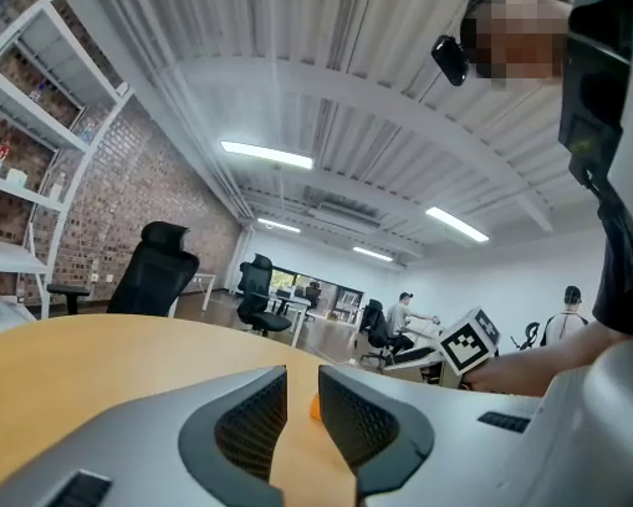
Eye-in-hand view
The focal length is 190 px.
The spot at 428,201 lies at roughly 3.1 metres from the camera.
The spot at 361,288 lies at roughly 5.0 metres from the camera.
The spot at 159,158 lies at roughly 1.9 metres from the camera.
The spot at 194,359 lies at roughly 0.4 metres from the camera.
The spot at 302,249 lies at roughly 5.0 metres from the camera.
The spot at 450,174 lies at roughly 2.3 metres from the camera.
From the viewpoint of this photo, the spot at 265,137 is 2.6 metres away.
